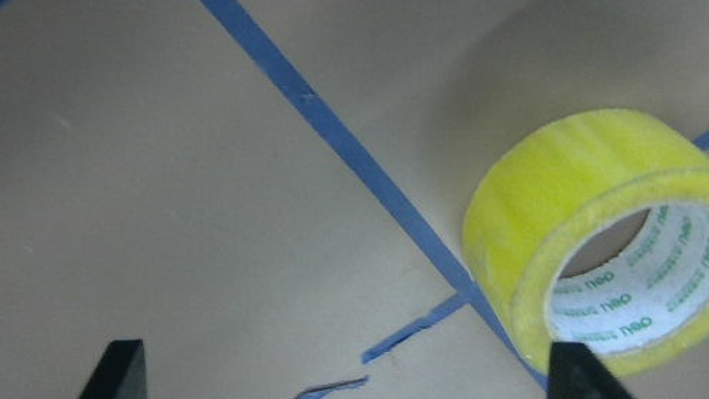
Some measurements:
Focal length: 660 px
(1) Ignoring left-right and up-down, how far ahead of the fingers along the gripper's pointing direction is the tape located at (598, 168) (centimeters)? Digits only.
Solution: 9.1
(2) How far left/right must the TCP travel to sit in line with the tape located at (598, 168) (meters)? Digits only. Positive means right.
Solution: 0.102
